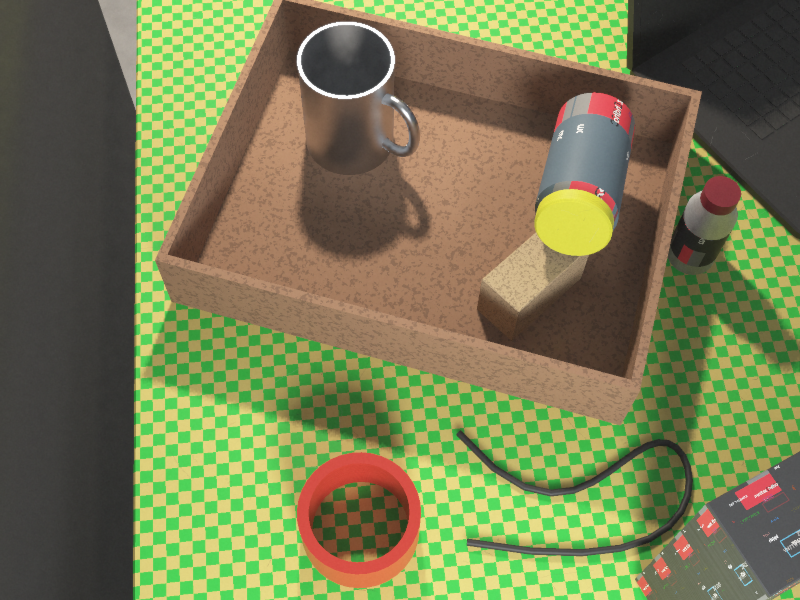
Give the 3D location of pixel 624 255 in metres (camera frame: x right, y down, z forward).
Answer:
(0.201, -0.040, 0.959)

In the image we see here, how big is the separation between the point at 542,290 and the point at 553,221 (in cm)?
5.9

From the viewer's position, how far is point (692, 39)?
1.06 m

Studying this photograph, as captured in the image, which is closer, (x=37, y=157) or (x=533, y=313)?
(x=533, y=313)

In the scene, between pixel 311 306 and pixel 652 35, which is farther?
pixel 652 35

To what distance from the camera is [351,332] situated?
882mm

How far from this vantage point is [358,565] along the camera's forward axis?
2.579 feet

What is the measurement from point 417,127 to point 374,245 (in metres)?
0.11

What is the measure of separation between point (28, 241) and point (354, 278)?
0.29 meters

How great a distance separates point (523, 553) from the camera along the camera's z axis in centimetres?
83.7

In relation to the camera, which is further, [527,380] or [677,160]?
[677,160]

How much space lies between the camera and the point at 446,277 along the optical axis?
37.28 inches

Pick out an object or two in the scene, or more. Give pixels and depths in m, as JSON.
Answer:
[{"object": "jar", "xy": [584, 174], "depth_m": 0.851}]

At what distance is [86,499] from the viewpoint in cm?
106.0

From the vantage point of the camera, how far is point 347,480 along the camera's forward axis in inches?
33.68

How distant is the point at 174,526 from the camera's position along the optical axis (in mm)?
846

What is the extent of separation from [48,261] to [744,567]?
674 mm

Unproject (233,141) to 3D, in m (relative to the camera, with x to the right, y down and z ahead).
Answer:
(-0.150, -0.143, 0.963)
